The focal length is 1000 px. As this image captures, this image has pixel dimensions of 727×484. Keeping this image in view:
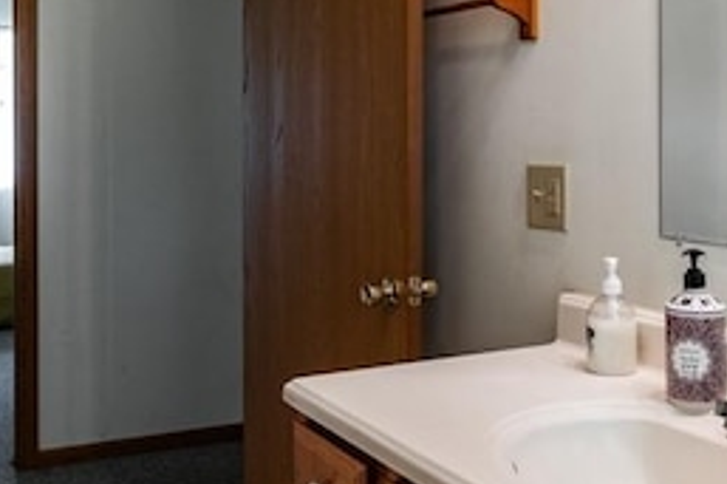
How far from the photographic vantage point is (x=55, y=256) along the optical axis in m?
3.63

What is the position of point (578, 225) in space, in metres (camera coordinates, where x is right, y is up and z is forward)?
(0.37, 0.03, 1.74)

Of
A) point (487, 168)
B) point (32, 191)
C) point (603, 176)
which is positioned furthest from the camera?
point (32, 191)

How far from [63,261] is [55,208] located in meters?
0.19

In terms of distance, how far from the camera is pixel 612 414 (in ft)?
4.38

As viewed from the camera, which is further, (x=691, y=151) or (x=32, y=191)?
(x=32, y=191)

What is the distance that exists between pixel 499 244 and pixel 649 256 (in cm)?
43

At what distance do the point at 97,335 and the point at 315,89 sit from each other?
6.15 ft

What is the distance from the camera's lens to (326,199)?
7.17ft

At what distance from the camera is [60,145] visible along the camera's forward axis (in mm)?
3623

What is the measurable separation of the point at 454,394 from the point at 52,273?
8.46ft

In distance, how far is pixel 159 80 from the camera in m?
3.73

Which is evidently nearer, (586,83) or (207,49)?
(586,83)

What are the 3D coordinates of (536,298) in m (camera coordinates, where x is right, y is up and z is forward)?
(0.32, -0.10, 1.87)

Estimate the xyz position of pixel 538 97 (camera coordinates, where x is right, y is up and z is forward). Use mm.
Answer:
(323, 267, 1813)

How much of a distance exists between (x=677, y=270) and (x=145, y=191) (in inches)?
101

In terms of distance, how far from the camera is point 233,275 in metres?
3.91

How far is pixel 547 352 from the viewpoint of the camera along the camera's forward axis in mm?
1644

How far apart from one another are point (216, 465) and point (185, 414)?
0.98 feet

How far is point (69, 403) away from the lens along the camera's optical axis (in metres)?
3.70

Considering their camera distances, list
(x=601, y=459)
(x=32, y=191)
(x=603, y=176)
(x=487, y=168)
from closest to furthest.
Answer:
(x=601, y=459) < (x=603, y=176) < (x=487, y=168) < (x=32, y=191)

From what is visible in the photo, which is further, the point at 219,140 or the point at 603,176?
the point at 219,140

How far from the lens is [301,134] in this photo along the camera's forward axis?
2.27 meters
